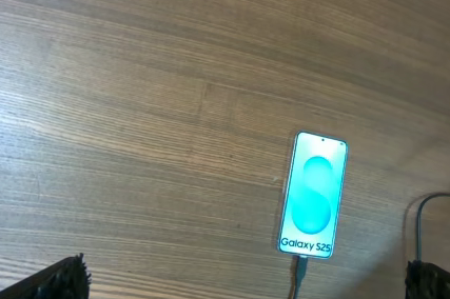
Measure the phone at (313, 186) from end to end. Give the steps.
Actual size ≈ 14.7 cm
Opposite edges: (304, 255), (321, 135)
Size in the image = √((321 - 304)² + (255 - 135)²) = 121 px
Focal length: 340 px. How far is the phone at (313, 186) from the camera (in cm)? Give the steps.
Depth = focal length · actual size / size in the image = 340 · 14.7 / 121 = 41.3 cm
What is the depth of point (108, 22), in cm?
37.0
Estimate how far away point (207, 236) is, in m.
0.383
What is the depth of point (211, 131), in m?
0.393
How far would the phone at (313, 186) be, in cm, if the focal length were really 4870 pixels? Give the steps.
Depth = focal length · actual size / size in the image = 4870 · 14.7 / 121 = 591.6 cm
